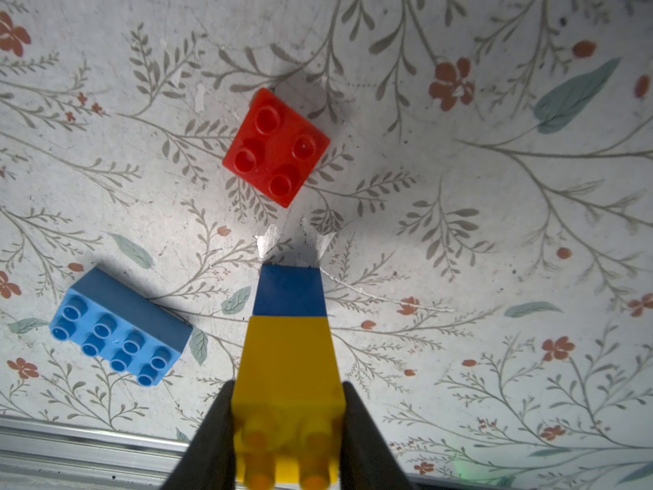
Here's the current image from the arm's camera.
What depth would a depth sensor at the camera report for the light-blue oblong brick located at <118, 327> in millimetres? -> 131
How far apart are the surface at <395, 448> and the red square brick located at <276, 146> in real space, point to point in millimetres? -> 226
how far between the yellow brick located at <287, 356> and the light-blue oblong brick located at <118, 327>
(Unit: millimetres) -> 104
